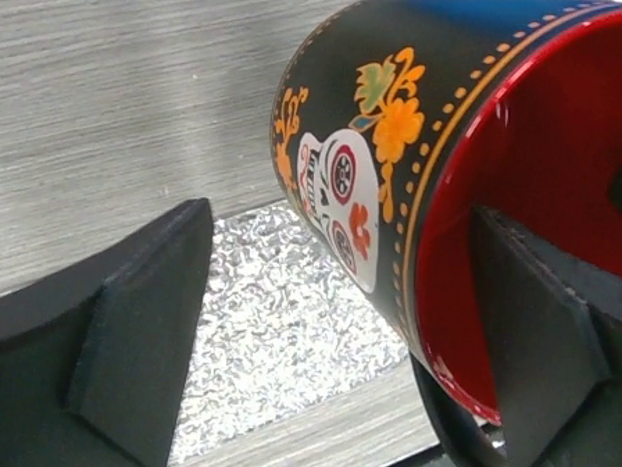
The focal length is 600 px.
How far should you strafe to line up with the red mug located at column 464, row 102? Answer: From here, 1.0in to the right.
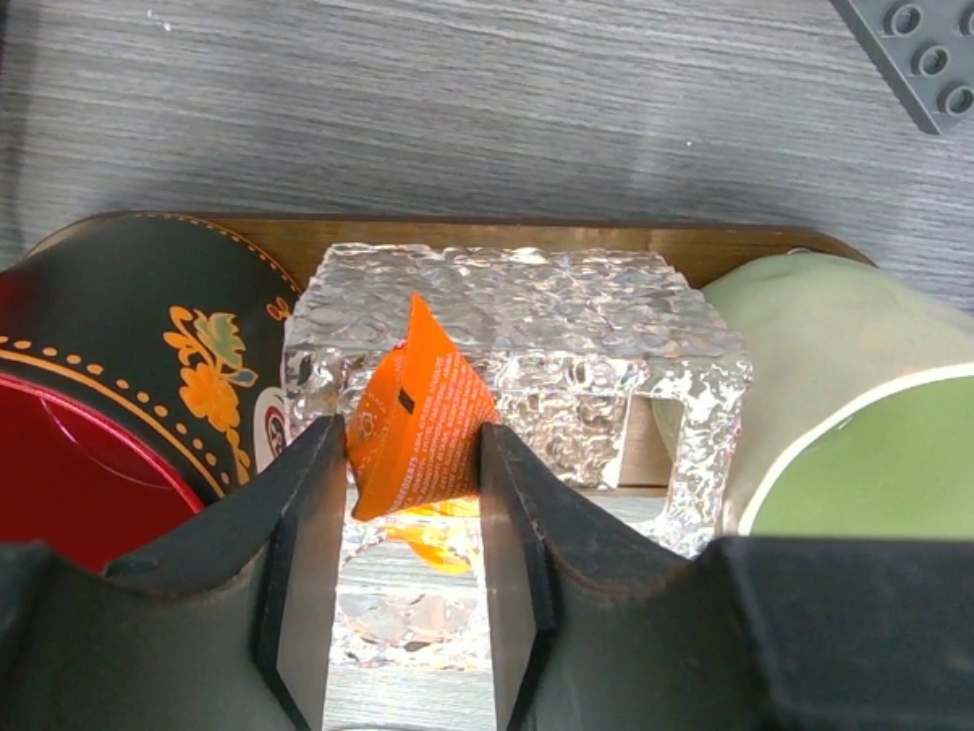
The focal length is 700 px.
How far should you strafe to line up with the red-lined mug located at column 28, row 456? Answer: From here, 4.8in to the left.
